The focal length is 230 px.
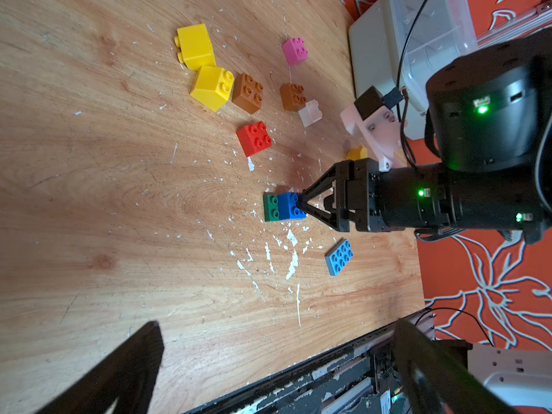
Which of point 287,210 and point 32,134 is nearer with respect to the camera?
point 32,134

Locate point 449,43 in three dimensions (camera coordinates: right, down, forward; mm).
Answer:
(310, -274, 406)

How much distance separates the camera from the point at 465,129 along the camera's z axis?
0.523ft

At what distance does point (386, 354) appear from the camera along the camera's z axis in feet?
1.500

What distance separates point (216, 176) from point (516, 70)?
0.800ft

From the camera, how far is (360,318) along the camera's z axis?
0.417m

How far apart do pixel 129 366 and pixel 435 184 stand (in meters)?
0.235

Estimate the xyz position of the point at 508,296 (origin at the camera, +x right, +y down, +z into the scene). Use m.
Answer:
(0.585, 0.210, 0.591)

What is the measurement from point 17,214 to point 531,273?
0.901 metres

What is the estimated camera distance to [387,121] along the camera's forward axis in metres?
0.249

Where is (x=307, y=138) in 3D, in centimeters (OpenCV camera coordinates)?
(5.3, -10.8, 38.2)

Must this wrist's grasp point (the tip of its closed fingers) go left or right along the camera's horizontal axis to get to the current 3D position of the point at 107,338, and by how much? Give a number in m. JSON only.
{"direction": "left", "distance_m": 0.124}

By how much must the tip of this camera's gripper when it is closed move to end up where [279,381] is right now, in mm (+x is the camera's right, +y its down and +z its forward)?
(5, 147, 185)

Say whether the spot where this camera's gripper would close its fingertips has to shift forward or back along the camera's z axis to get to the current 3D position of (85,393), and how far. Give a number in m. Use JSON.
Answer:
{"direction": "back", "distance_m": 0.033}

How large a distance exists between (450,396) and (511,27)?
968 millimetres

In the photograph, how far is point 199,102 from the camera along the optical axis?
0.823 feet

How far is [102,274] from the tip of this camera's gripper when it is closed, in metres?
0.152

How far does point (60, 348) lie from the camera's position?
0.509 feet

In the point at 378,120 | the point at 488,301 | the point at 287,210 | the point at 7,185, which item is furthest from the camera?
the point at 488,301

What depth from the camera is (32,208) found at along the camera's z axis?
15.4 cm

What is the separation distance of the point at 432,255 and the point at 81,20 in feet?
2.819

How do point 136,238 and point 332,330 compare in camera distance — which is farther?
point 332,330

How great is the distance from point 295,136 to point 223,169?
14.7 centimetres

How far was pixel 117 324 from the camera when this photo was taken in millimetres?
178

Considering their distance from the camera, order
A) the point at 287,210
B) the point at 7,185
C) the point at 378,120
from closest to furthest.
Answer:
the point at 7,185
the point at 378,120
the point at 287,210

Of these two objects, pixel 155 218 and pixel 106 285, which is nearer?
pixel 106 285

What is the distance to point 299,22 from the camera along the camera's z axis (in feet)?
1.364
